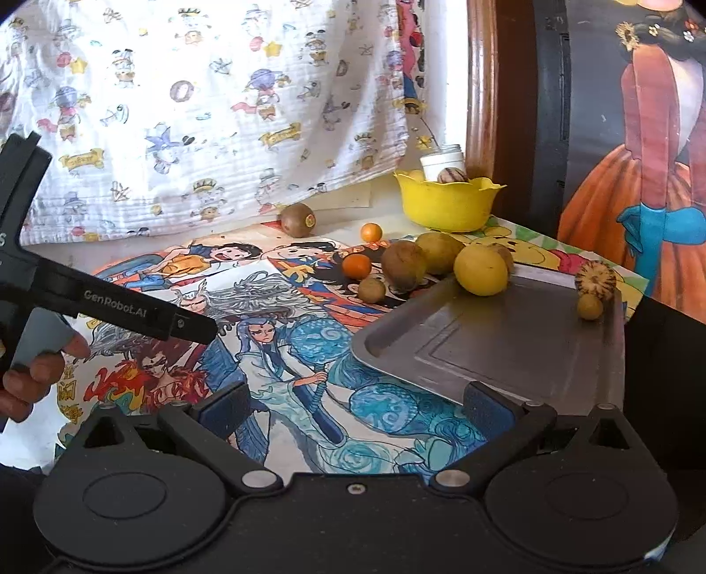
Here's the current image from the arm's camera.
What depth would a depth sensor at the camera report for the point at (212, 300)?
about 32.3 cm
Order the point at (598, 103) and the point at (595, 332) by distance to the camera: which is closest?
the point at (595, 332)
Less than 13 cm from the camera: is that where the point at (327, 325) is? Answer yes or no.
no
Say how far the point at (595, 332) is from the point at (212, 300).
about 39.1 cm
camera to the point at (499, 358) distance pls
about 24.4 cm
